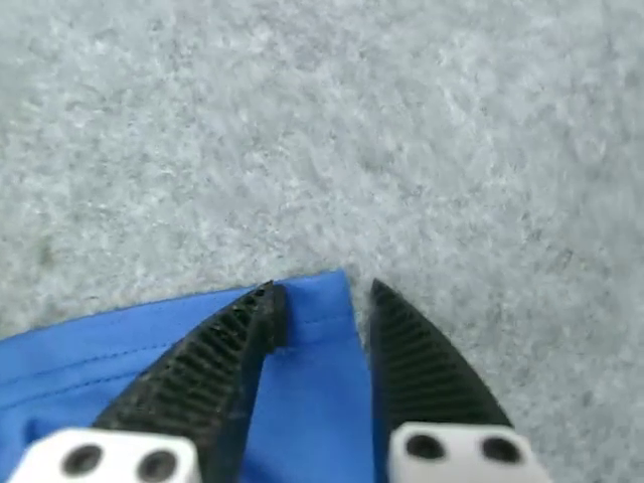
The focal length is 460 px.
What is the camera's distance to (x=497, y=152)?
5.39 inches

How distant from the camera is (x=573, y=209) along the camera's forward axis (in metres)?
0.137

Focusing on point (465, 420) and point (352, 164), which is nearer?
point (465, 420)

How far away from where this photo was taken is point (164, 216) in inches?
5.44

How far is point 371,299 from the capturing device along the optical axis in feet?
0.427

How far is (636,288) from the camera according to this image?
13.6 cm

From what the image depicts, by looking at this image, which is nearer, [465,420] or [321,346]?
[465,420]

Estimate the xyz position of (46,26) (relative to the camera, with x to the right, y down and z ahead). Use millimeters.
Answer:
(-81, -63, 137)

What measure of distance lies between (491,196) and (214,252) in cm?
8.5

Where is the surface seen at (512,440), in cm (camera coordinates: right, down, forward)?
(3.3, 3.4, 7.7)

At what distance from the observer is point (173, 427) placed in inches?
3.24

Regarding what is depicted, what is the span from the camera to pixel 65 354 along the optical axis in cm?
13.1

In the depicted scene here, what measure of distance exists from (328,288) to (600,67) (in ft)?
0.340

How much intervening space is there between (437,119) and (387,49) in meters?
0.025

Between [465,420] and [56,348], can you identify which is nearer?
[465,420]

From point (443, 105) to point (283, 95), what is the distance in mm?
48

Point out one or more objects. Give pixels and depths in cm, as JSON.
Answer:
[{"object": "blue shirt", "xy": [313, 404], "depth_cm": 13.2}]

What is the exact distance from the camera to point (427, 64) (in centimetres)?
13.7
